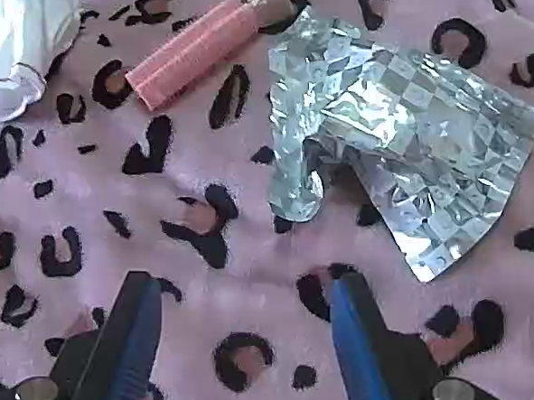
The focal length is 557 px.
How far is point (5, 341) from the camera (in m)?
0.263
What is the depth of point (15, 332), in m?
0.266
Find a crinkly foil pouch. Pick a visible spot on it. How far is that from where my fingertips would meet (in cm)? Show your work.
Where the fingertips would meet: at (247, 291), depth ≈ 12.9 cm
Crinkly foil pouch: at (390, 130), depth ≈ 23.7 cm
Forward = object depth - fingertip depth = 23.7 - 12.9 = 10.8 cm
Right of the fingertips ≈ 6.4 cm
Down from the fingertips ≈ -4.0 cm
Distance = sqrt(forward^2 + right^2 + down^2) = sqrt(10.8^2 + 6.4^2 + (-4.0)^2) = 13.2 cm
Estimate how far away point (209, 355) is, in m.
0.239
